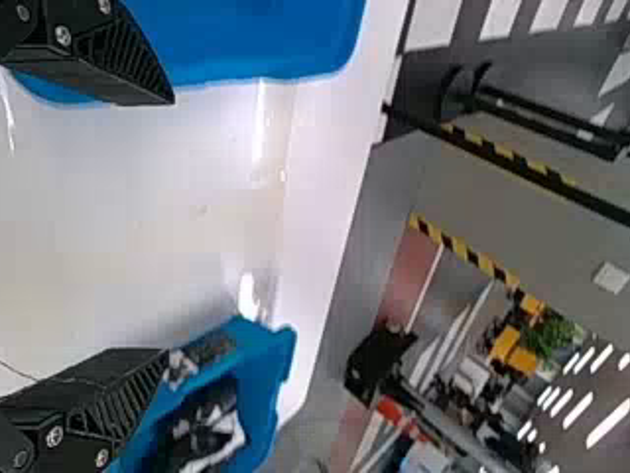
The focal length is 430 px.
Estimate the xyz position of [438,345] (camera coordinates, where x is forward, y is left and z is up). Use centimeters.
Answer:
(618.7, -180.1, -160.0)

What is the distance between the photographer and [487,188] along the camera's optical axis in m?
2.413

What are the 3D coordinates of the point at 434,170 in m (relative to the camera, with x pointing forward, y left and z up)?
(2.620, -0.738, 0.409)

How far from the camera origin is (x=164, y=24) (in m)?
0.276

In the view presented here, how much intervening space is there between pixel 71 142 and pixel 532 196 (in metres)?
2.375

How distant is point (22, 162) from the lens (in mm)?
278

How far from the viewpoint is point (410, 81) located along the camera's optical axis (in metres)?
2.035

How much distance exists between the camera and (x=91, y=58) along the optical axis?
14.2cm

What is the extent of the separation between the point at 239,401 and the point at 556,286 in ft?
7.305

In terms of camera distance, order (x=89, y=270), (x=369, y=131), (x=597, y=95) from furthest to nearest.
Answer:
1. (x=597, y=95)
2. (x=369, y=131)
3. (x=89, y=270)

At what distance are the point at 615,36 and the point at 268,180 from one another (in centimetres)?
570.2

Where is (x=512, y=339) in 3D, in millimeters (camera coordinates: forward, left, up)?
(9302, -4378, -2290)

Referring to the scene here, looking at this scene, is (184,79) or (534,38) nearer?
(184,79)

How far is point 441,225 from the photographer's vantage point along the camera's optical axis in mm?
2717

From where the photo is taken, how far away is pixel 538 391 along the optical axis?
10.000 m

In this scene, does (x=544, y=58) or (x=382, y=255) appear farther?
(x=544, y=58)

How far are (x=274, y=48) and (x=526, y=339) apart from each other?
1089.1 centimetres

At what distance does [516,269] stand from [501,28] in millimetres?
1409

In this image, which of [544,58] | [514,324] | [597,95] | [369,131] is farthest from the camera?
[514,324]

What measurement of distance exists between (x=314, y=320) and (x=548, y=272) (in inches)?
81.03

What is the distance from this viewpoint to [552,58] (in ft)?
11.124

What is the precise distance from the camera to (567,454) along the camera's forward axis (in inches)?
268.10

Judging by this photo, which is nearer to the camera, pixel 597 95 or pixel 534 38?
pixel 534 38
